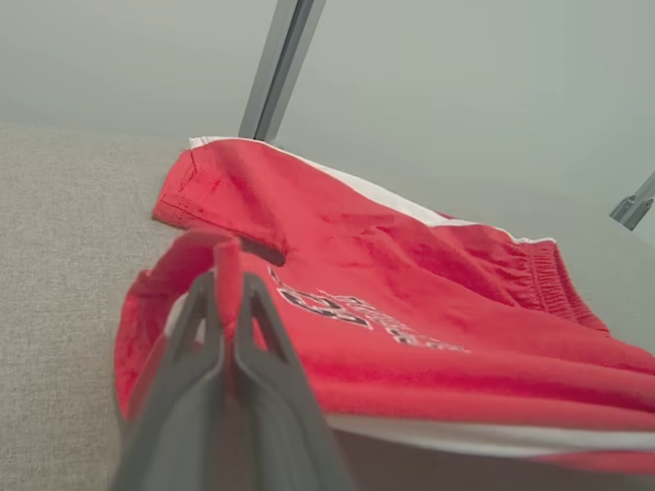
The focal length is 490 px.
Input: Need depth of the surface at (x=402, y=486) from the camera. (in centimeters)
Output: 22.9 centimeters
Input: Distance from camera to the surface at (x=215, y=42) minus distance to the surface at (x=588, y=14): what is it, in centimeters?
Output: -23.6 centimeters
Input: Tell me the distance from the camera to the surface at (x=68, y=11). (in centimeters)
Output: 54.3 centimeters
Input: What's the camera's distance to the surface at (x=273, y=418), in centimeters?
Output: 7.1 centimeters
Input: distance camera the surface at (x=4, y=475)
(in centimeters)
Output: 15.8 centimeters
